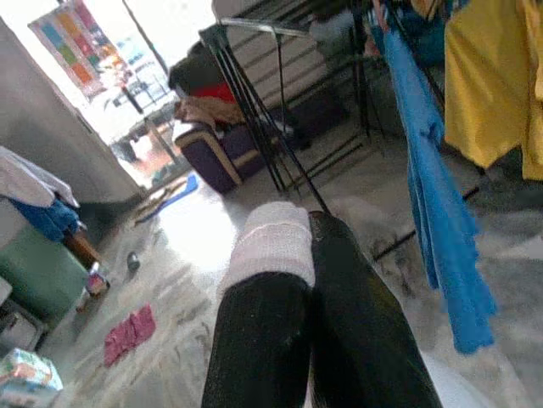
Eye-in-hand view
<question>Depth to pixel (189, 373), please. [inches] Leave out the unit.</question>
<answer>46.4</answer>
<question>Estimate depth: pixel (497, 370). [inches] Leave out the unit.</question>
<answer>30.7</answer>
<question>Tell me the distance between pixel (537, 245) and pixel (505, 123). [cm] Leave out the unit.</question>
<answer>39.4</answer>
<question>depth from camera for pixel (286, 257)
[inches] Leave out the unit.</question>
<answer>2.6</answer>
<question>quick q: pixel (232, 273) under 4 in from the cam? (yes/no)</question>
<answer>yes</answer>
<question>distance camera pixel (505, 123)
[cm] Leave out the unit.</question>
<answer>81.0</answer>
